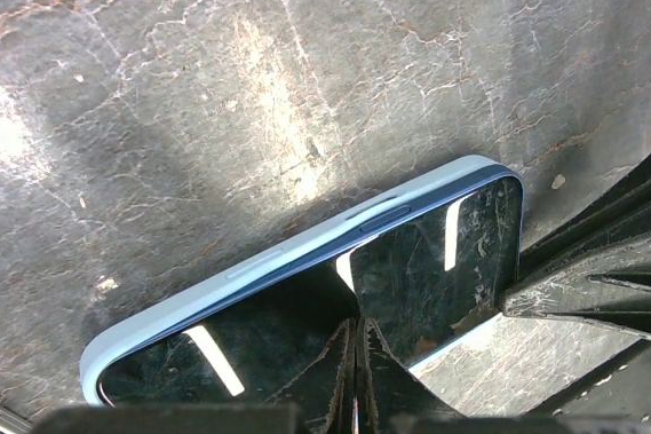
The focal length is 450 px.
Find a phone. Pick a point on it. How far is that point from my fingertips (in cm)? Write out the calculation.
Where the fingertips would meet: pixel (356, 329), depth ≈ 14.9 cm
Phone: pixel (419, 259), depth ≈ 14.9 cm
Forward = object depth - fingertip depth = 14.9 - 14.9 = 0.0 cm
Right of the fingertips ≈ 2.1 cm
Down from the fingertips ≈ -2.3 cm
Straight-line distance = sqrt(forward^2 + right^2 + down^2) = sqrt(0.0^2 + 2.1^2 + (-2.3)^2) = 3.1 cm
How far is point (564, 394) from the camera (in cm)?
28.5
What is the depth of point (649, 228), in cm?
14.1
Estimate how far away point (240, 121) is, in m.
0.119
